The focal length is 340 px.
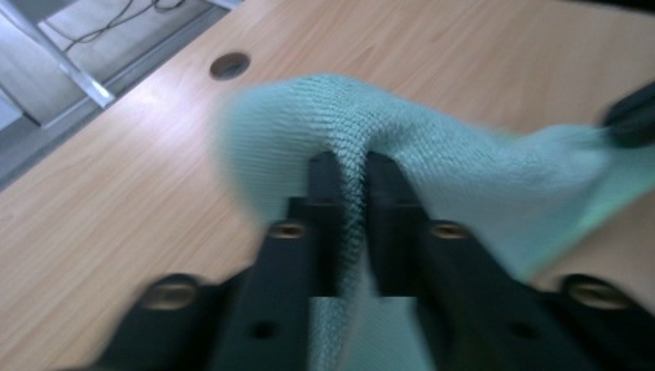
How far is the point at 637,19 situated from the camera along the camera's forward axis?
32.3 centimetres

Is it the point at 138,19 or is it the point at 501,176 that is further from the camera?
the point at 138,19

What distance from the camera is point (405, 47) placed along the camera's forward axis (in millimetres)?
354

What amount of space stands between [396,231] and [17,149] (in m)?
1.84

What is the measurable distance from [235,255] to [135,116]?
0.720ft

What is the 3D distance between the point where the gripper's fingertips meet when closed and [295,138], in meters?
0.04

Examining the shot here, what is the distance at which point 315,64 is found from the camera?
1.189 feet

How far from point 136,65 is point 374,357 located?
1757 millimetres

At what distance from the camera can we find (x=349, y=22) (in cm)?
39.2

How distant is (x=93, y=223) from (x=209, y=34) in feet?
0.88

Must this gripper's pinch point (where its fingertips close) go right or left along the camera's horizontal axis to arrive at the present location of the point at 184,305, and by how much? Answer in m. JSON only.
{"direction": "left", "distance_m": 0.035}

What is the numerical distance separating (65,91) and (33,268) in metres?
1.62

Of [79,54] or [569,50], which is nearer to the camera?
[569,50]

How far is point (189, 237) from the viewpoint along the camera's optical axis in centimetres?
27.4

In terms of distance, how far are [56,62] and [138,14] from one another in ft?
1.53

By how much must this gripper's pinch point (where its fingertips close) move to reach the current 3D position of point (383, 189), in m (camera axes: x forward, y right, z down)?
(-0.025, 0.005, -0.007)

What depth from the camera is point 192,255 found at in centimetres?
26.4

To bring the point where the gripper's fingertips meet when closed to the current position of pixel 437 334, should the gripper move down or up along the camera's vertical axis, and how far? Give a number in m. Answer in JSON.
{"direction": "down", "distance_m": 0.023}

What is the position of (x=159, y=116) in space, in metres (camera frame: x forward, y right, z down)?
(0.359, -0.181, -0.074)

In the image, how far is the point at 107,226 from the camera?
0.29 m

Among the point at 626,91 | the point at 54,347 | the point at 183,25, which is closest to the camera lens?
the point at 54,347

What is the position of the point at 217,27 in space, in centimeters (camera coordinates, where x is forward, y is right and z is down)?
(43.3, -14.4, -20.6)

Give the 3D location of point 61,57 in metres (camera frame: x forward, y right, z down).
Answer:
(1.433, -1.149, -0.551)

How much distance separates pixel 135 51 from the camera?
160.5cm

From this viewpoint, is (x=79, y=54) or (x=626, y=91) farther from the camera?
(x=79, y=54)

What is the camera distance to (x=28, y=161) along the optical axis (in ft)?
4.35

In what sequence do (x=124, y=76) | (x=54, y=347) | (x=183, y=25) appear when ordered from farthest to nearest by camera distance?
(x=183, y=25), (x=124, y=76), (x=54, y=347)
